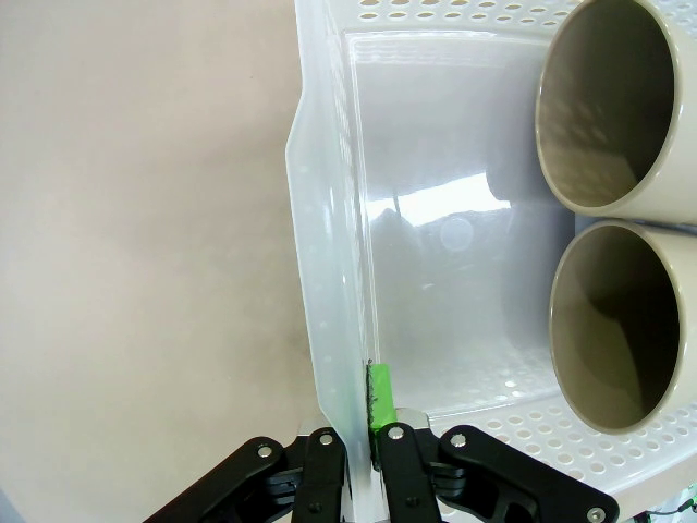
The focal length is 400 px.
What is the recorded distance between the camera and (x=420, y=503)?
0.076m

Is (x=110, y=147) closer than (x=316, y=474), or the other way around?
(x=316, y=474)

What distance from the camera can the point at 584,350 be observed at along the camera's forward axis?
0.496 feet

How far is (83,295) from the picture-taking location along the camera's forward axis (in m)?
0.187

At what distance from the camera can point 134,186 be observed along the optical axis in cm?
17.1

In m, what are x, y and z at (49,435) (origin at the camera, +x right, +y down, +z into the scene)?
(-0.227, 0.128, 0.218)

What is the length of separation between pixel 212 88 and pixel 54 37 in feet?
0.376

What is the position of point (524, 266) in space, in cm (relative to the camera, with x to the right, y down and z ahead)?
(8.6, 0.0, 17.9)

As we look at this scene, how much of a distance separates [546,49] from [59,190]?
260 mm

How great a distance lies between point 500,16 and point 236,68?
4.69 inches

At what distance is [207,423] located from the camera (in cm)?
20.6

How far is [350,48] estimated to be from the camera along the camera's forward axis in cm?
15.3

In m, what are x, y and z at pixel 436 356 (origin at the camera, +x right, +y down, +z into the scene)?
(0.044, 0.045, 0.191)

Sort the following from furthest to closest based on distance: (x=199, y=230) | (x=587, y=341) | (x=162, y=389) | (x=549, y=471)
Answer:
(x=162, y=389), (x=199, y=230), (x=587, y=341), (x=549, y=471)

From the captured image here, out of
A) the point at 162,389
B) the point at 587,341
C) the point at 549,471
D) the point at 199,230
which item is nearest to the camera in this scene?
the point at 549,471

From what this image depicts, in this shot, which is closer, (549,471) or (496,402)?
(549,471)

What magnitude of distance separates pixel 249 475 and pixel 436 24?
0.587 feet

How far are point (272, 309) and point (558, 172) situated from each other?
0.143 metres

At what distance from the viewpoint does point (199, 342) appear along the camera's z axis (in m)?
0.192

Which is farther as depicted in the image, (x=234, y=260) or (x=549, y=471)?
(x=234, y=260)

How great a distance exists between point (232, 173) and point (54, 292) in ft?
0.439

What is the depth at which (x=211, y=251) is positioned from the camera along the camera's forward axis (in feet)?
0.589

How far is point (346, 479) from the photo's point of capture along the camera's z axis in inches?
3.65
